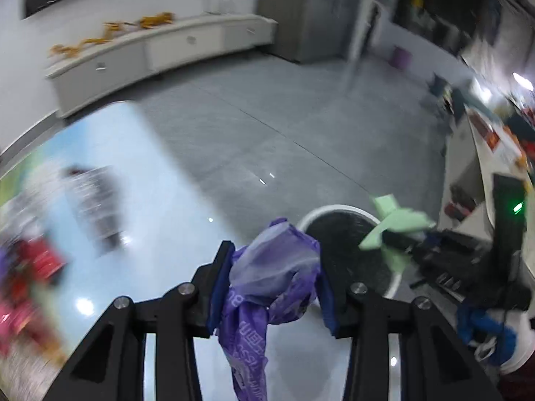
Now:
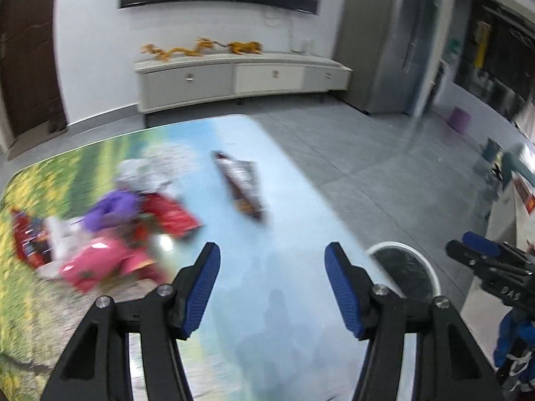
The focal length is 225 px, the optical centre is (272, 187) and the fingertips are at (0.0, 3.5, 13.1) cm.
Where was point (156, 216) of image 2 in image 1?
[29, 264]
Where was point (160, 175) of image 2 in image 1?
[29, 212]
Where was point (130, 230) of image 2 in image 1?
[11, 288]
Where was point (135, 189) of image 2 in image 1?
[8, 240]
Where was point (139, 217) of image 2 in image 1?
[16, 270]
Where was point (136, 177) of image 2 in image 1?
[9, 224]
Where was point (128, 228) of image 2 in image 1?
[8, 286]
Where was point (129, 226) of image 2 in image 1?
[9, 284]
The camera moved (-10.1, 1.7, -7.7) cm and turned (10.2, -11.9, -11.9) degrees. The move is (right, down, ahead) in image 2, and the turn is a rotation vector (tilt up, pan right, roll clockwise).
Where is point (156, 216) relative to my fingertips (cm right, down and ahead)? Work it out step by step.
In image 1: (29, 264)
Lens distortion: too large to triangulate
Depth by eye ≈ 22.5 cm
Right of the camera ≈ -13.0 cm
Down from the camera ≈ 3.2 cm
From the fingertips = (right, down, depth) - fingertips = (-13.0, 3.2, 22.5) - (0.0, 3.5, 13.1) = (-13.0, -0.3, 9.4) cm
Would closing now pinch that exact spot? no
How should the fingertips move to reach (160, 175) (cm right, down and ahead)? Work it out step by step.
In image 1: (29, 212)
Lens distortion: too large to triangulate
Depth by eye ≈ 24.8 cm
Right of the camera ≈ -13.7 cm
Down from the camera ≈ -1.5 cm
From the fingertips = (right, down, depth) - fingertips = (-13.7, -1.5, 24.8) - (0.0, 3.5, 13.1) = (-13.7, -5.0, 11.7) cm
Would closing now pinch that exact spot? no
